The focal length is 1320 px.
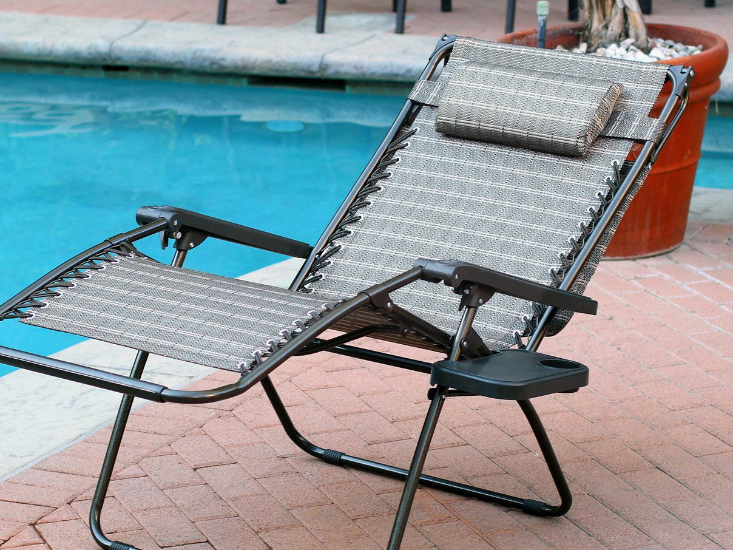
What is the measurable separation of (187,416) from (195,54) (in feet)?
12.9

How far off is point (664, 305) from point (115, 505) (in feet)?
6.45

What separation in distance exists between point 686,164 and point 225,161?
2.54m

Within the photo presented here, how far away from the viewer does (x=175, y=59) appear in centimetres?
707

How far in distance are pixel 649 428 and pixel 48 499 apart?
1524 mm

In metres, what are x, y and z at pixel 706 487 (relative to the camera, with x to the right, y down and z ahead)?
(0.80, 0.50, 3.15)

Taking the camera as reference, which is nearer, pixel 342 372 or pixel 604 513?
pixel 604 513

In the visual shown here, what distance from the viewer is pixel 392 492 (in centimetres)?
315

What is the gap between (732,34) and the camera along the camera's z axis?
23.5 feet

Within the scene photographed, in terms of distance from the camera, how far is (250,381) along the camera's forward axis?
2.24m

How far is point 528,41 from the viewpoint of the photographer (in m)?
4.73

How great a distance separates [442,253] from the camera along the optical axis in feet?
10.5

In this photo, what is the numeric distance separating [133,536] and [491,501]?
0.83 metres

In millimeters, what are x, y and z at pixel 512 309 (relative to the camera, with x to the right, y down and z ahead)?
(333, 78, 3042)

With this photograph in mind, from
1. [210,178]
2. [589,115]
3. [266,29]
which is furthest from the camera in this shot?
[266,29]

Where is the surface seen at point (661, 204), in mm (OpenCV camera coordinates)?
(985, -237, 4473)

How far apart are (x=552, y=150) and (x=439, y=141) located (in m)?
0.32

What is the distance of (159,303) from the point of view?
2579mm

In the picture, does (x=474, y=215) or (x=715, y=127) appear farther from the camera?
(x=715, y=127)

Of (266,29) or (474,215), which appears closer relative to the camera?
(474,215)

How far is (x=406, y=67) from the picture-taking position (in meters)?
6.69

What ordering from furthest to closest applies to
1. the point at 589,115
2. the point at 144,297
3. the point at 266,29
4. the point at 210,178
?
1. the point at 266,29
2. the point at 210,178
3. the point at 589,115
4. the point at 144,297

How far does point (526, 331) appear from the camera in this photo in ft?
9.78
